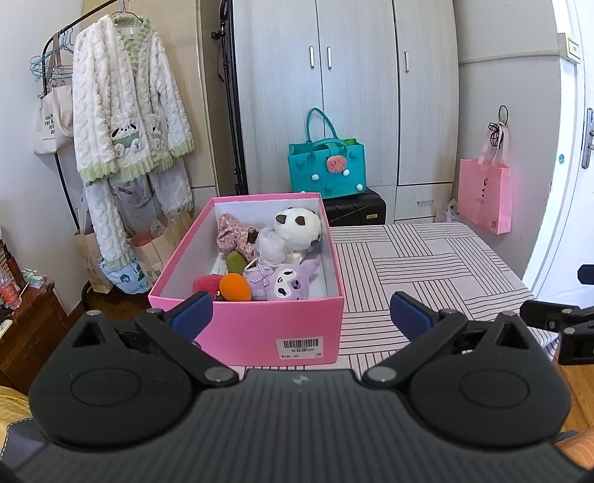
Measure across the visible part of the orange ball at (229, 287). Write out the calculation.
True size ≈ 4.2 cm
Opposite edges: (219, 287), (249, 287)
Size in pixels = 249 − 219 = 30 px
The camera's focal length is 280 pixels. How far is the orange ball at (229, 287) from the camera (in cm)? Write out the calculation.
Distance = focal length × true size ÷ size in pixels = 280 × 4.2 ÷ 30 = 39.2 cm
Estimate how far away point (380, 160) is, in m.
1.224
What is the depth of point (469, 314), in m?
0.349
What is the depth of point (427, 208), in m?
1.363
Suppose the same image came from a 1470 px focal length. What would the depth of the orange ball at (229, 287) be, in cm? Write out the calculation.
Distance = focal length × true size ÷ size in pixels = 1470 × 4.2 ÷ 30 = 205.8 cm
